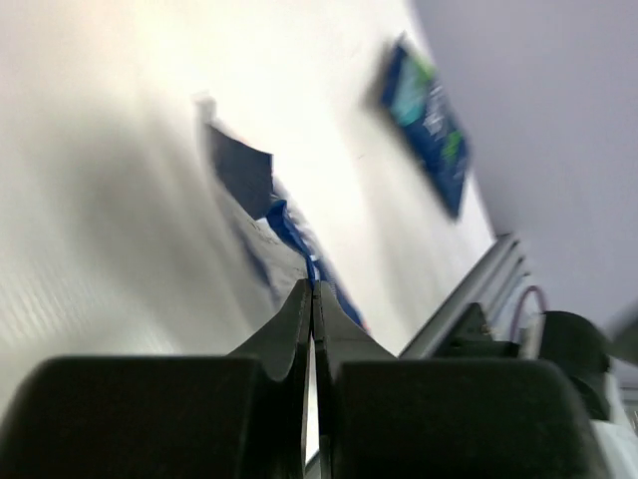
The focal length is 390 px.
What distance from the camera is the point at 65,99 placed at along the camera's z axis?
210 mm

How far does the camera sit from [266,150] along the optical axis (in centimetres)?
30.3

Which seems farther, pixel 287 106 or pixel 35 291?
pixel 287 106

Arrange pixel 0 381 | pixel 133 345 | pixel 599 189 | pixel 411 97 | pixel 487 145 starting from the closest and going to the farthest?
pixel 0 381 → pixel 133 345 → pixel 411 97 → pixel 599 189 → pixel 487 145

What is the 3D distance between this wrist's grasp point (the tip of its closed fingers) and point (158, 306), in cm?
11.9

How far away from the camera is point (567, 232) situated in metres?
0.59

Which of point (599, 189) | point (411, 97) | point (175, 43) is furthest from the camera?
point (599, 189)

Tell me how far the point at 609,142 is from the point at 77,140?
24.02 inches

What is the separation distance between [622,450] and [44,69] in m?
0.50

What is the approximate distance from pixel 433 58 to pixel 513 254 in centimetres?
34.0

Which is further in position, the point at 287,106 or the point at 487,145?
the point at 487,145

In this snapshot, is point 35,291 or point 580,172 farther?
point 580,172

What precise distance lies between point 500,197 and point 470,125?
12.7 centimetres

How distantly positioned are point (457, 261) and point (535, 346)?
0.541 ft

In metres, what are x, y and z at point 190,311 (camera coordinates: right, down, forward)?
(-0.079, 0.042, 0.236)

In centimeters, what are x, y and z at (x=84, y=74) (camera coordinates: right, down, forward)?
(-13.5, -9.7, 22.0)

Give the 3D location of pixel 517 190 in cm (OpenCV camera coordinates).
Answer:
(31.3, -8.4, 61.2)

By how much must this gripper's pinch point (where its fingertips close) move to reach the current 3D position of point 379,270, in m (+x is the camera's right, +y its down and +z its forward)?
(0.058, 0.007, 0.224)

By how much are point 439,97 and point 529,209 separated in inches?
10.63

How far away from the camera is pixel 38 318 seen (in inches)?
7.24

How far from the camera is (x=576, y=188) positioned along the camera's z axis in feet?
1.84

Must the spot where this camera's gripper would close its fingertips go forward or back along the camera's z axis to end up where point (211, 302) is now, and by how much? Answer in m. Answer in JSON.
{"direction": "forward", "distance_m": 0.098}

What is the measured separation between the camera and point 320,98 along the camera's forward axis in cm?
36.1

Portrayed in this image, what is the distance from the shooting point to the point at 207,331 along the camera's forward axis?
0.24m

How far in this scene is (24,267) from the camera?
184 mm

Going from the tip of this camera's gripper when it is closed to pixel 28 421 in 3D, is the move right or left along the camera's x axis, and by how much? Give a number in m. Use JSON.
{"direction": "left", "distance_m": 0.022}

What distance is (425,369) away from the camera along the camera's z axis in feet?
0.11
